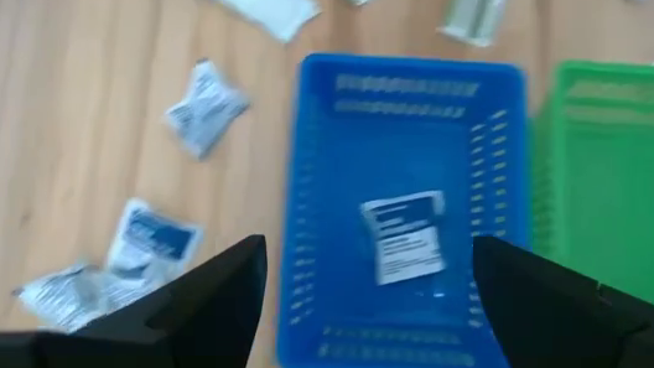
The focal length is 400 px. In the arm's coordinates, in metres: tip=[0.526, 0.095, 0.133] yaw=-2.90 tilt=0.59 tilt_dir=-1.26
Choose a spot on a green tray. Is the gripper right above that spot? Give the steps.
Green tray: pixel (629, 146)
Spot straight below the gripper: (365, 271)
Error right in the image ≈ 0.166 m
Error up in the image ≈ 0.076 m
Image right, in the arm's axes = (cos(yaw), sin(yaw)) = (cos(-2.90), sin(-2.90)) = (-0.971, -0.239)
Image up, in the arm's axes = (-sin(yaw), cos(yaw)) = (0.239, -0.971)
Move = error right * image right + error up * image up = 0.166 * (-0.971, -0.239) + 0.076 * (0.239, -0.971) = (-0.143, -0.113) m
New position = tip + move = (0.526, 0.095) + (-0.143, -0.113) = (0.383, -0.018) m
Length of the move = sqrt((-0.143)^2 + (-0.113)^2) = 0.182 m
Lined up (within 0.02 m)? 0.182 >= 0.02, so no
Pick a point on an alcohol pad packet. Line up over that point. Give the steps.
Alcohol pad packet: pixel (401, 218)
Spot straight below the gripper: (365, 271)
Error right in the image ≈ 0.021 m
Error up in the image ≈ 0.031 m
Image right, in the arm's axes = (cos(yaw), sin(yaw)) = (cos(-2.90), sin(-2.90)) = (-0.971, -0.239)
Image up, in the arm's axes = (-sin(yaw), cos(yaw)) = (0.239, -0.971)
Move = error right * image right + error up * image up = 0.021 * (-0.971, -0.239) + 0.031 * (0.239, -0.971) = (-0.013, -0.035) m
New position = tip + move = (0.526, 0.095) + (-0.013, -0.035) = (0.513, 0.060) m
Length of the move = sqrt((-0.013)^2 + (-0.035)^2) = 0.037 m
Already lined up (within 0.02 m)? 0.037 >= 0.02, so no
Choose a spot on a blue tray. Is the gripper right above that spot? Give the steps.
Blue tray: pixel (410, 122)
Spot straight below the gripper: (365, 271)
Error right in the image ≈ 0.029 m
Error up in the image ≈ 0.091 m
Image right, in the arm's axes = (cos(yaw), sin(yaw)) = (cos(-2.90), sin(-2.90)) = (-0.971, -0.239)
Image up, in the arm's axes = (-sin(yaw), cos(yaw)) = (0.239, -0.971)
Move = error right * image right + error up * image up = 0.029 * (-0.971, -0.239) + 0.091 * (0.239, -0.971) = (-0.006, -0.095) m
New position = tip + move = (0.526, 0.095) + (-0.006, -0.095) = (0.520, 0.000) m
Length of the move = sqrt((-0.006)^2 + (-0.095)^2) = 0.095 m
Lined up (within 0.02 m)? 0.095 >= 0.02, so no
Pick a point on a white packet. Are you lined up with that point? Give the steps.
White packet: pixel (201, 118)
Spot straight below the gripper: (365, 271)
Error right in the image ≈ -0.101 m
Error up in the image ≈ 0.093 m
Image right, in the arm's axes = (cos(yaw), sin(yaw)) = (cos(-2.90), sin(-2.90)) = (-0.971, -0.239)
Image up, in the arm's axes = (-sin(yaw), cos(yaw)) = (0.239, -0.971)
Move = error right * image right + error up * image up = -0.101 * (-0.971, -0.239) + 0.093 * (0.239, -0.971) = (0.120, -0.066) m
New position = tip + move = (0.526, 0.095) + (0.120, -0.066) = (0.646, 0.029) m
Length of the move = sqrt(0.120^2 + (-0.066)^2) = 0.137 m
Lined up (within 0.02 m)? 0.137 >= 0.02, so no
